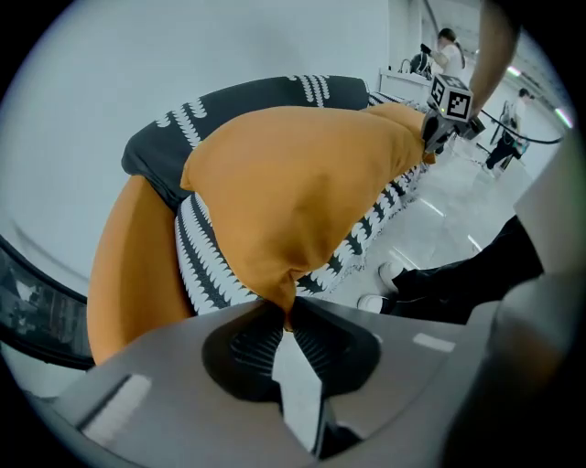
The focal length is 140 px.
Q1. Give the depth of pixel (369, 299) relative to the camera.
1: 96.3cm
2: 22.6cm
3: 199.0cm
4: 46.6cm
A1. 4

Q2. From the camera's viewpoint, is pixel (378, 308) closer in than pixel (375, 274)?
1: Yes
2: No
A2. 1

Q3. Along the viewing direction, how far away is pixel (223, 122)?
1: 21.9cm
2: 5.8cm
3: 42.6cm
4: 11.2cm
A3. 3

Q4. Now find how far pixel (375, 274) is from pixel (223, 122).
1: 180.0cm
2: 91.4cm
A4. 2

